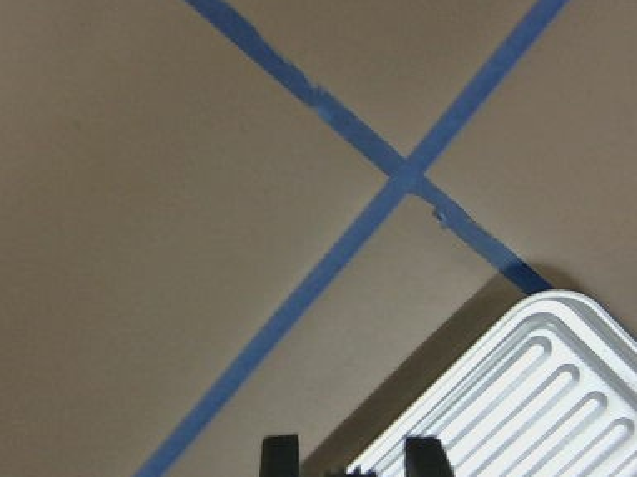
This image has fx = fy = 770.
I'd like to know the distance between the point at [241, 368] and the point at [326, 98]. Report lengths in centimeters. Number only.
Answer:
12
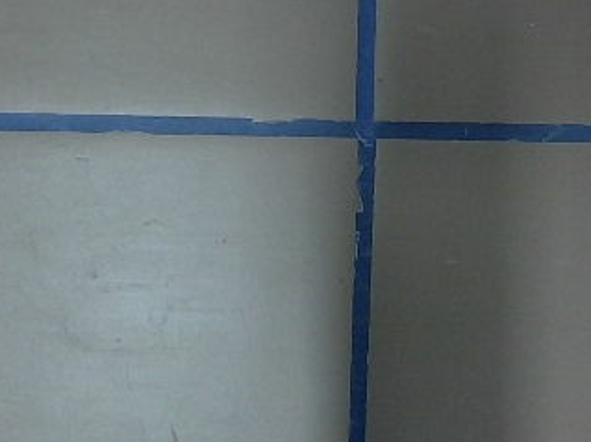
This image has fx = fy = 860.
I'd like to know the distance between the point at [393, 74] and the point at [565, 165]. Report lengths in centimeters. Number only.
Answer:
11
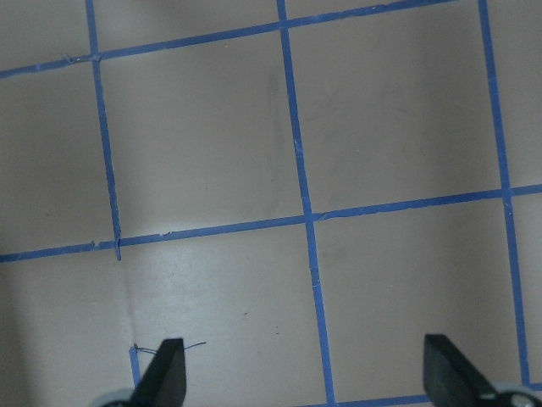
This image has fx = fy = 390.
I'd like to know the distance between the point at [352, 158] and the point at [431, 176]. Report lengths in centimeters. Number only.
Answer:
10
